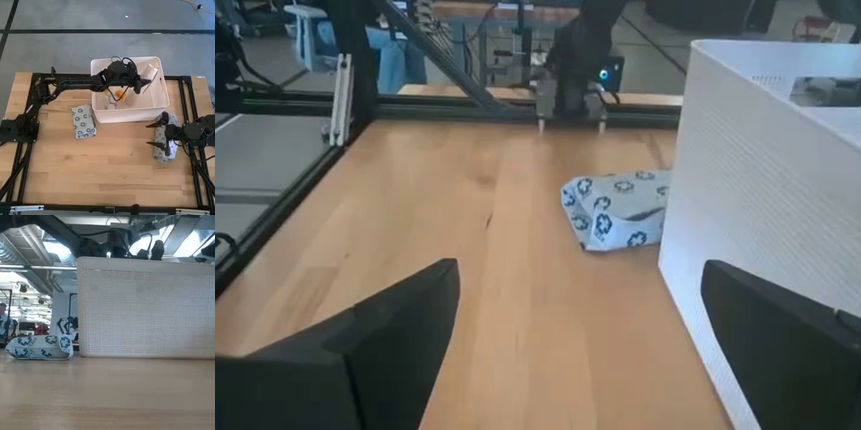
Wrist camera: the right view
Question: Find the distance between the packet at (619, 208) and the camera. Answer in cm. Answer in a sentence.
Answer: The packet at (619, 208) is at a depth of 41 cm.

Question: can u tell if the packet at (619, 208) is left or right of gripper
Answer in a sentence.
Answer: To center on the packet at (619, 208), the arm must translate right.

